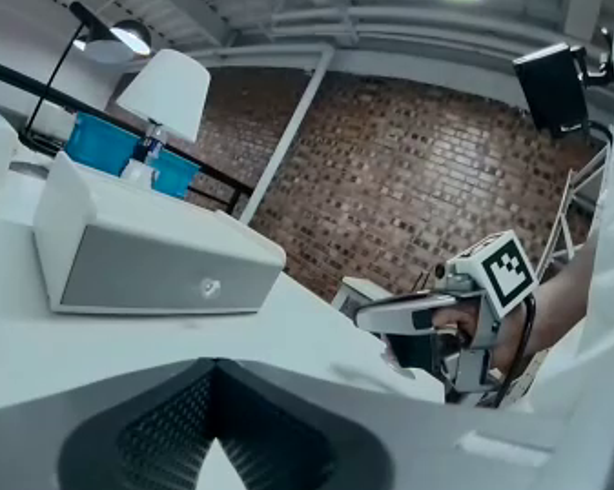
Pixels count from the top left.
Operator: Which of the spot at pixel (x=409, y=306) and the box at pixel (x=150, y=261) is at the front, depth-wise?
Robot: It's the box at pixel (x=150, y=261).
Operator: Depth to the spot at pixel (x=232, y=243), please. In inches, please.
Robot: Looks like 10.5 inches.
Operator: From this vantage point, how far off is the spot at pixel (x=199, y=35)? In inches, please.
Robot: 134.2 inches.
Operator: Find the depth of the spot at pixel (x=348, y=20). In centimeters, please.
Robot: I'd say 209.7 centimeters.
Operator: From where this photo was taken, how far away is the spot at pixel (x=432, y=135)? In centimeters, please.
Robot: 213.0 centimeters from the camera.
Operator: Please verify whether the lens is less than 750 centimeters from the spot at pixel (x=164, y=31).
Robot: yes
